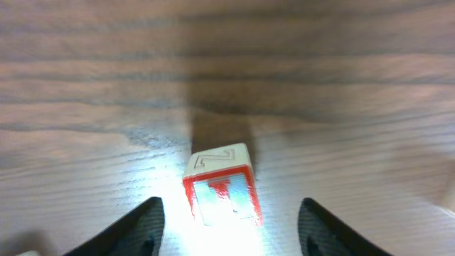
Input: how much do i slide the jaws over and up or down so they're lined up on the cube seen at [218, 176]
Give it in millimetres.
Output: left 3, up 12
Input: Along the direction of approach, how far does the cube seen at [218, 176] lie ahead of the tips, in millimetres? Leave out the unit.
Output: 7
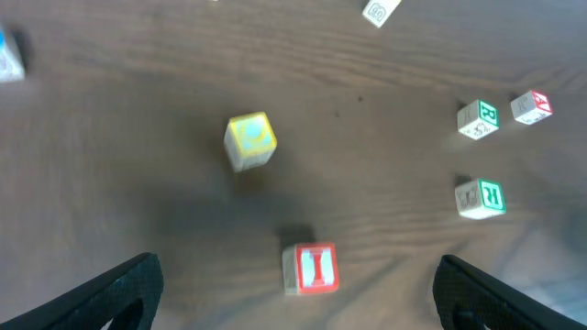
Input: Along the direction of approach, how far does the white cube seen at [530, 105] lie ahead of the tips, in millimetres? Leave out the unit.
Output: 306
